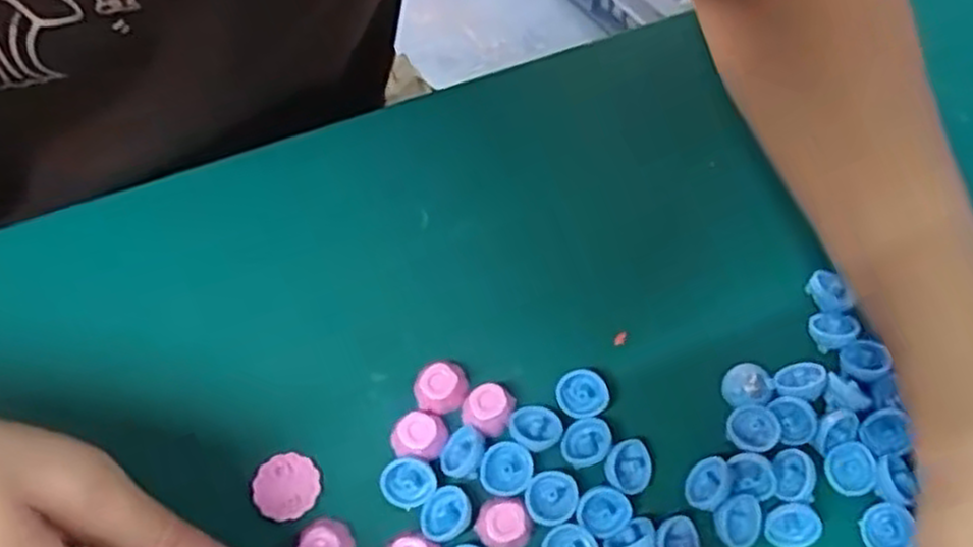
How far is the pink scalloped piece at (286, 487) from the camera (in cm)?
28.5
